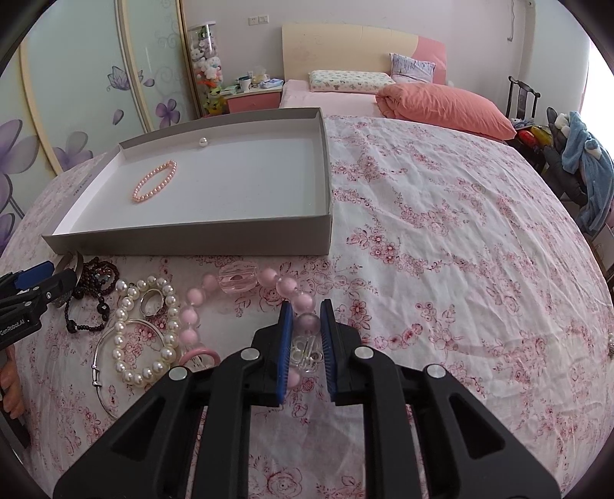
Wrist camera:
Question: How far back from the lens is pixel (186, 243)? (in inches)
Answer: 5.5 inches

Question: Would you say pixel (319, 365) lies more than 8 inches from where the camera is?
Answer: no

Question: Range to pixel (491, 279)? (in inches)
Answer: 5.2 inches

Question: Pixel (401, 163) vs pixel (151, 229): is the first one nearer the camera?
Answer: no

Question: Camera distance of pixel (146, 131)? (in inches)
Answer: 46.8 inches

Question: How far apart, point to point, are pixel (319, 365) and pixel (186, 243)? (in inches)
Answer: 4.3 inches

